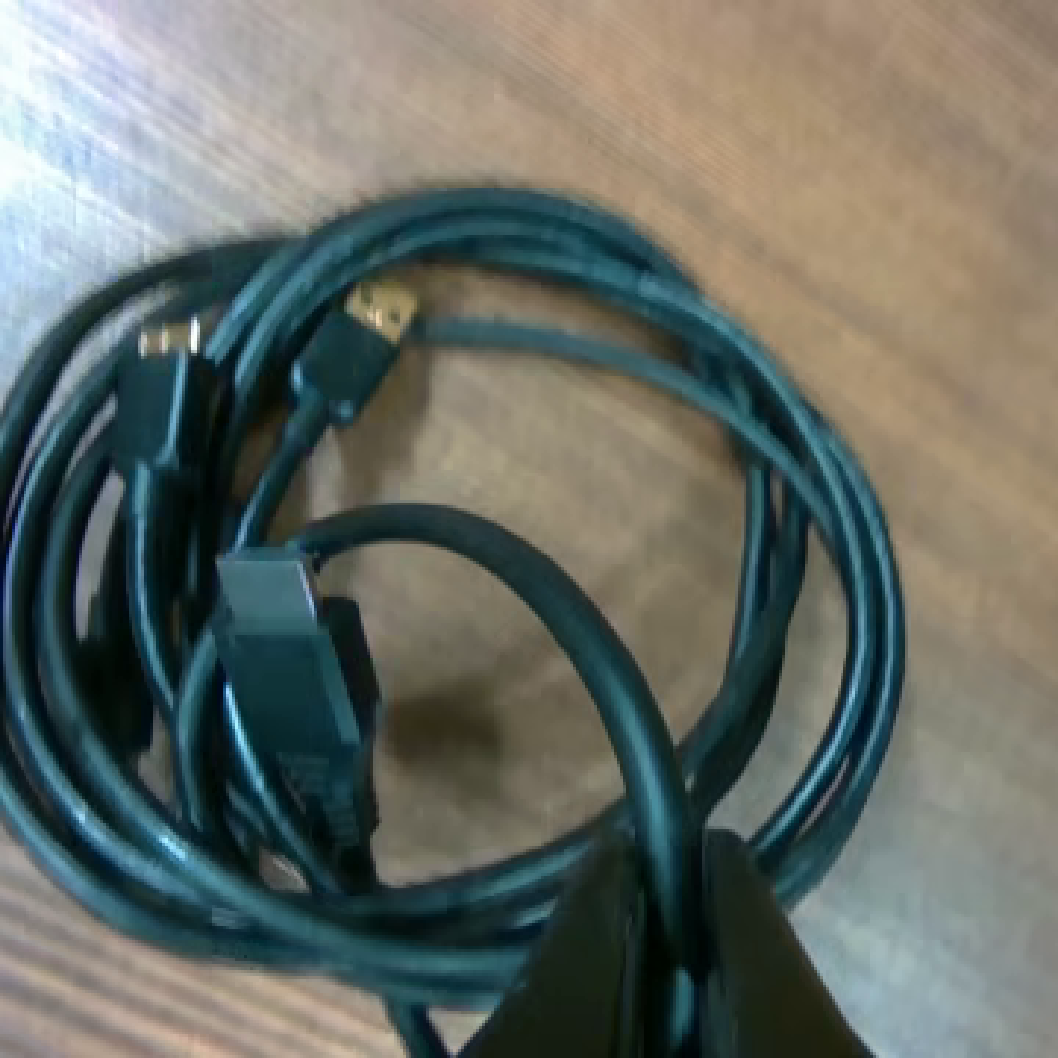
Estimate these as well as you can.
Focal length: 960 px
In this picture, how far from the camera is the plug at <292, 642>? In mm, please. The camera is 135 millimetres from the plug at <292, 642>.
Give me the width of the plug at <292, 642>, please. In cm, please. 1.9 centimetres wide.
